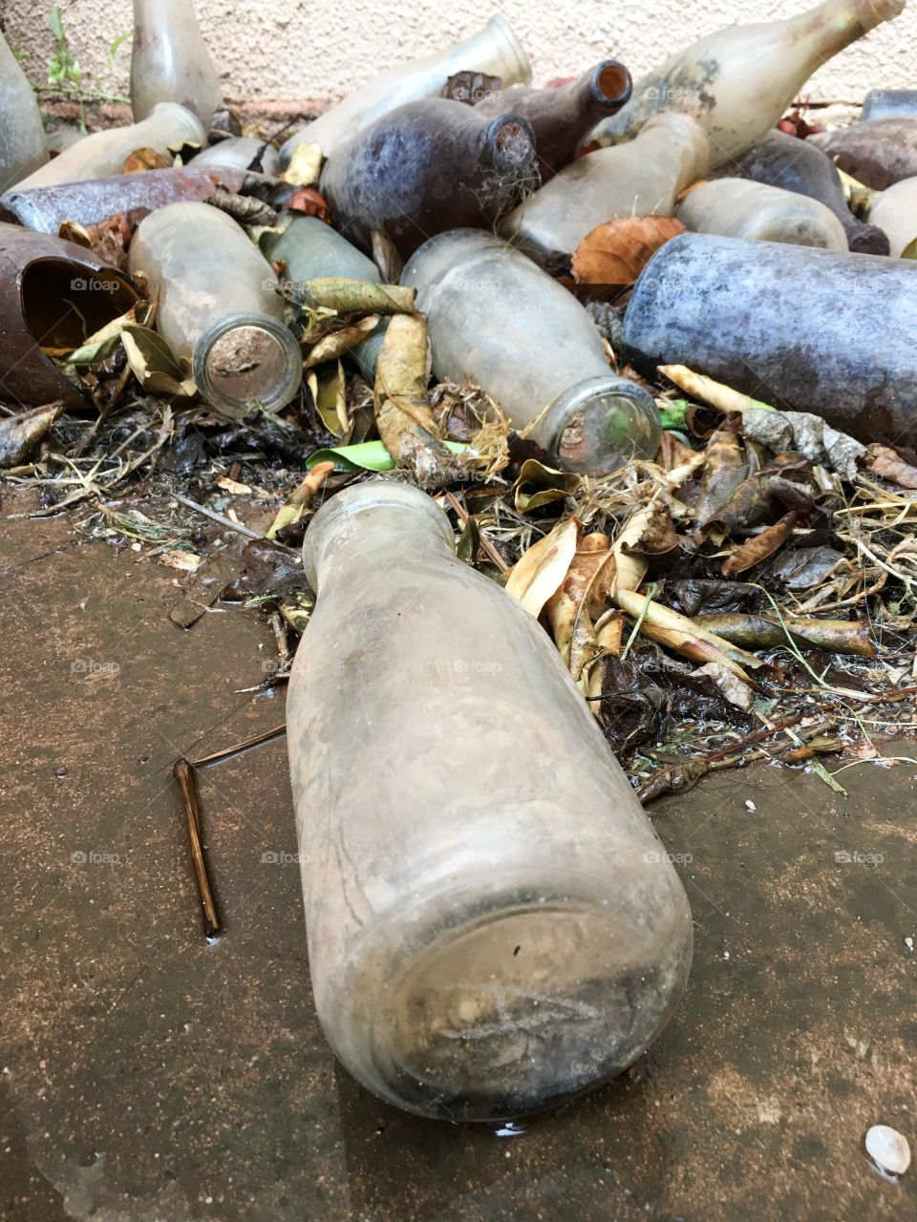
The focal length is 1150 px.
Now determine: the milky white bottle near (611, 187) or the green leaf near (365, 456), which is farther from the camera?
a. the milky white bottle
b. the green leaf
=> a. the milky white bottle
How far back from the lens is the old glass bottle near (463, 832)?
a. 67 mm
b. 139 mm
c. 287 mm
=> c. 287 mm
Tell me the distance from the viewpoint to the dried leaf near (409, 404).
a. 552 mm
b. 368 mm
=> a. 552 mm
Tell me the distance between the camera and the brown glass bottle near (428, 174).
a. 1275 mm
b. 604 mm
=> b. 604 mm
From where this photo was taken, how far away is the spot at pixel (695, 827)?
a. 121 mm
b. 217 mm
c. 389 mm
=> c. 389 mm
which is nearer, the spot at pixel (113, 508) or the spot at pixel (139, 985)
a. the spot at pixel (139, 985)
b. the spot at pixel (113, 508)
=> a. the spot at pixel (139, 985)
